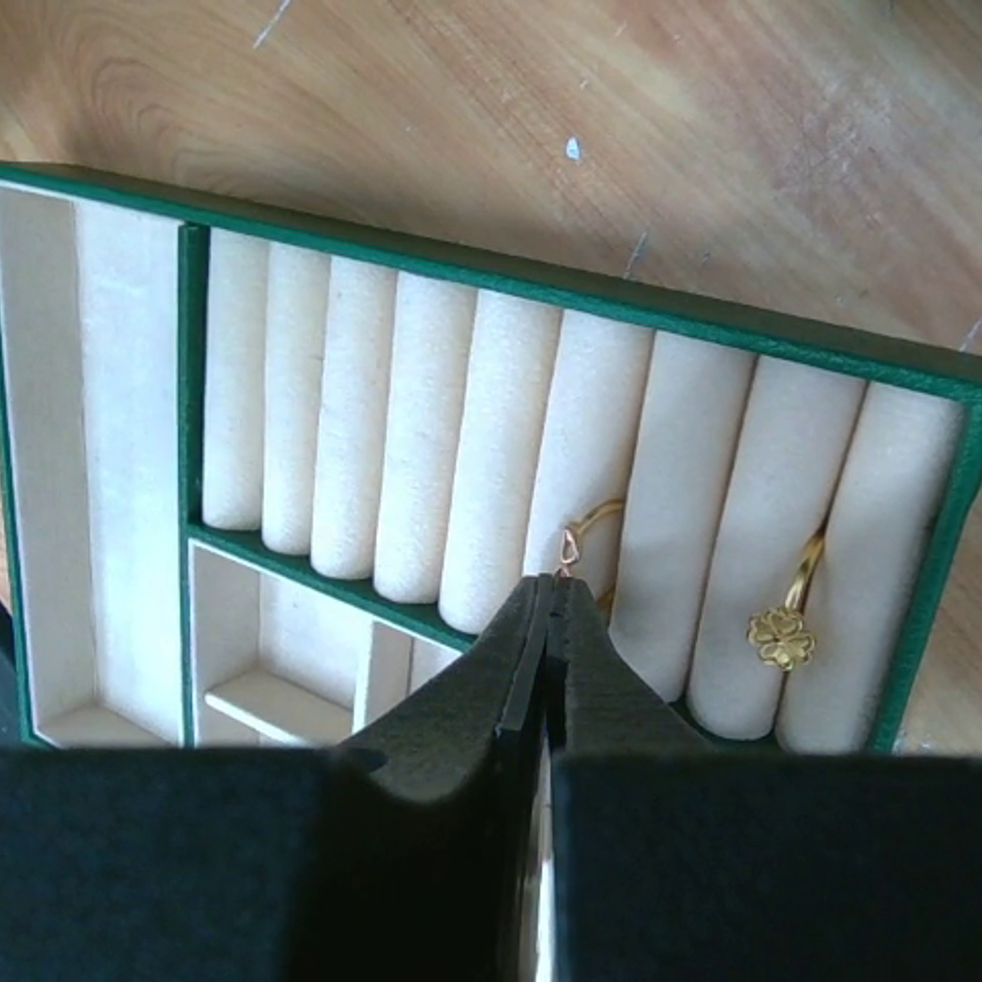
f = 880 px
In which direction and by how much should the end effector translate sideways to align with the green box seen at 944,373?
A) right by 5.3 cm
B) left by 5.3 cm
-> A)
